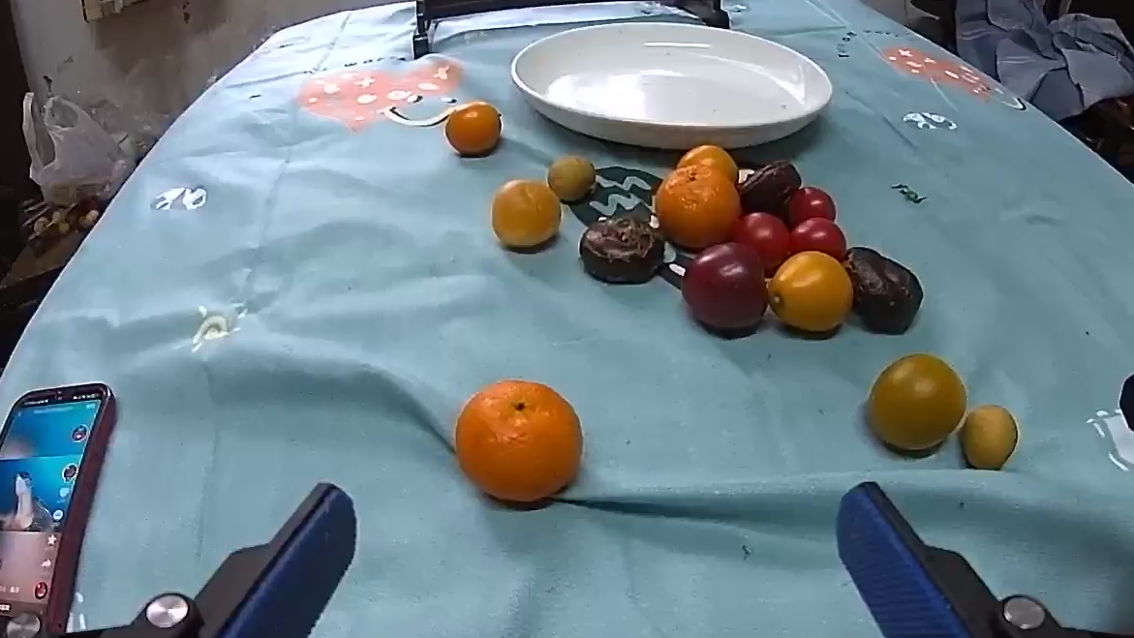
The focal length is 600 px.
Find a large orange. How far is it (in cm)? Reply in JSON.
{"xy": [515, 435], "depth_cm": 19.2}
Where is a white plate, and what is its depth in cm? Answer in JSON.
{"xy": [655, 84], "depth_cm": 47.7}
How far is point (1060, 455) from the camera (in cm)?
19.4
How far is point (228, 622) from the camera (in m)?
0.063
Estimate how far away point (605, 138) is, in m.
0.383
